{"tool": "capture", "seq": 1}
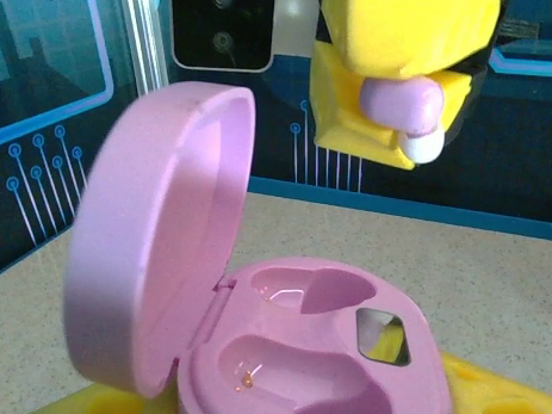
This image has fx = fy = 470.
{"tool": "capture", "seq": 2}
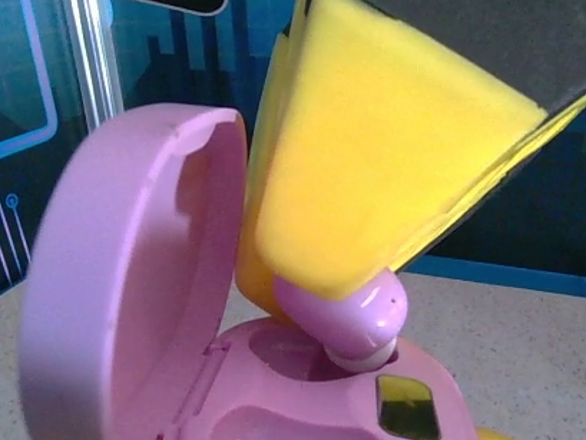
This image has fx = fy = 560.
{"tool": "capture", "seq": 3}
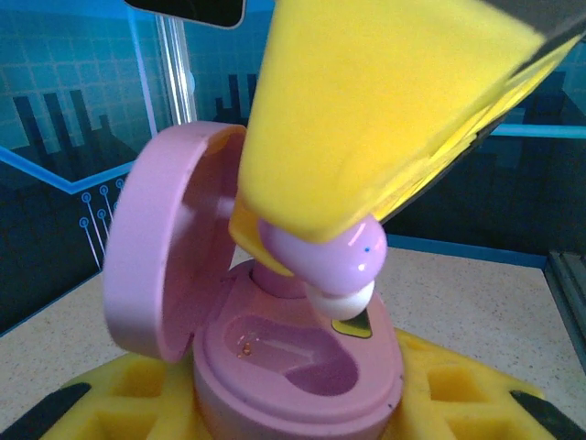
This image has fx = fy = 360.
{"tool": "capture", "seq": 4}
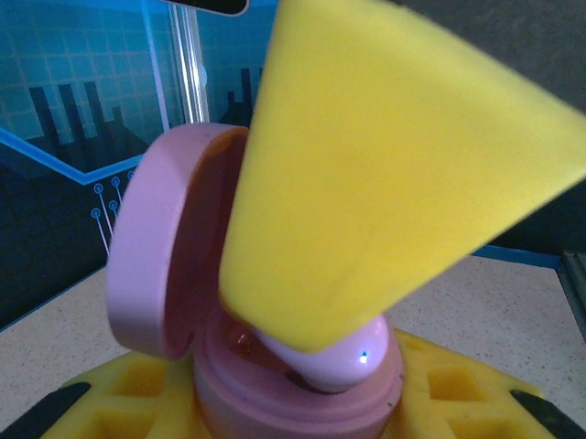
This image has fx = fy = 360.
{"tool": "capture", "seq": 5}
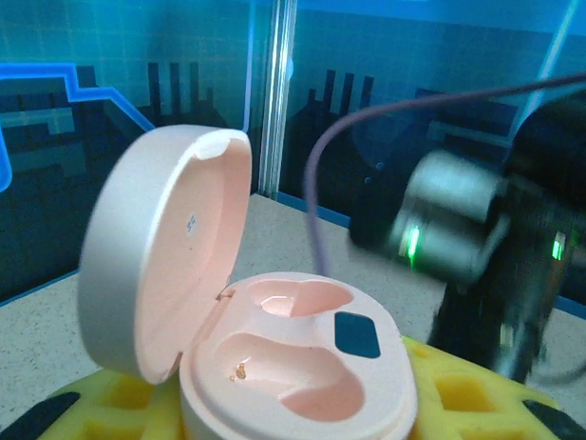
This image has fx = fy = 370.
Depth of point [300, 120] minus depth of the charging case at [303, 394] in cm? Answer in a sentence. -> Along the depth axis, point [300, 120] lies beyond the charging case at [303, 394] by 78.8cm.
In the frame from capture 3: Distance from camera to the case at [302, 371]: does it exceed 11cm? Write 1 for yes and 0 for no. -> 0
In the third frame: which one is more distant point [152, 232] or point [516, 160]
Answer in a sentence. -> As for point [152, 232] and point [516, 160], the farther away is point [516, 160].
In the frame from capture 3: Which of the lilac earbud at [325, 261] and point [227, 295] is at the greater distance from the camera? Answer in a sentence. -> Of the lilac earbud at [325, 261] and point [227, 295], the more distant from the viewpoint is point [227, 295].
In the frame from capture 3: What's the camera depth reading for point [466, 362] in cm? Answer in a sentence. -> Point [466, 362] sits 6.8cm from the camera.
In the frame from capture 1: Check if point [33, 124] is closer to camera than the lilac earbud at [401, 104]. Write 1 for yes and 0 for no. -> 0
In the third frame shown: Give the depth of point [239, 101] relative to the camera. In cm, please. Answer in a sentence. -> Point [239, 101] has a depth from the camera of 72.9cm.
